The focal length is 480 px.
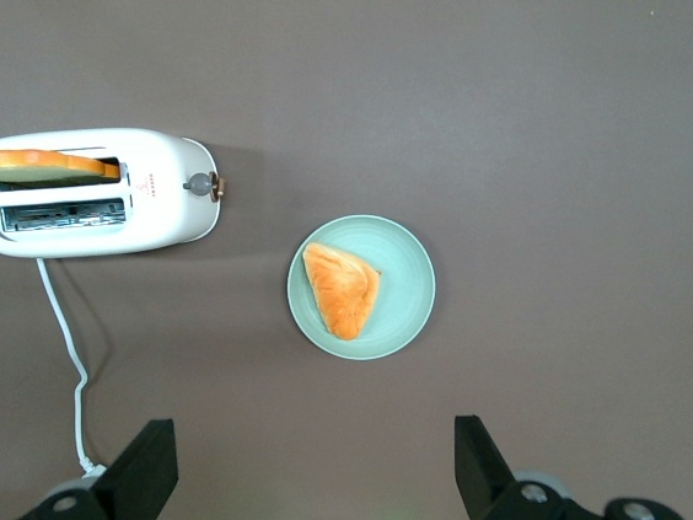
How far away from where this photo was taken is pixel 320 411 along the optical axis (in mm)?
692

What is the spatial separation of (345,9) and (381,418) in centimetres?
57.1

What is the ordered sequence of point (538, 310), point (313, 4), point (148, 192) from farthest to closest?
point (538, 310)
point (313, 4)
point (148, 192)

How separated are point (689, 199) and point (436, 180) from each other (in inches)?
14.30

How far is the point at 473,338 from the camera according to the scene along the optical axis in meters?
0.681

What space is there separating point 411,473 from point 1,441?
0.599 meters

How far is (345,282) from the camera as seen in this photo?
0.621 meters

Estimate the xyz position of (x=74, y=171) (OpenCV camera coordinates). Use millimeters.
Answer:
(-266, -87, 459)

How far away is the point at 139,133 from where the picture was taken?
482mm

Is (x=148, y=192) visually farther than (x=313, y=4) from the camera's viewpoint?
No

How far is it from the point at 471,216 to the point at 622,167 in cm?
22.3

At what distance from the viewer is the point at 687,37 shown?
2.063ft

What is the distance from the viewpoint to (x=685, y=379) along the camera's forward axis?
2.284ft

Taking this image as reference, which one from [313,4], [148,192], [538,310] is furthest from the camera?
[538,310]

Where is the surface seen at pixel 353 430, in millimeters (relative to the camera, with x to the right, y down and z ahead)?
(10, 250, 697)

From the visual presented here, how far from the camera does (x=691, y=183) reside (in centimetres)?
65.6

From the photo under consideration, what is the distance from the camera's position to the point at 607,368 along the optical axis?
2.268ft

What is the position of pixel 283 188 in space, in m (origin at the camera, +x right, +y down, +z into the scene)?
(-0.086, -0.098, 0.647)

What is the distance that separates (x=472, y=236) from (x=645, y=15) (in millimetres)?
377

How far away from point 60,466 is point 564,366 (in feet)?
2.467

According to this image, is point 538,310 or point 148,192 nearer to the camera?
point 148,192

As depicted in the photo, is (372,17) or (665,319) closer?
(372,17)

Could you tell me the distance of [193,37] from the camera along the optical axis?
617 millimetres
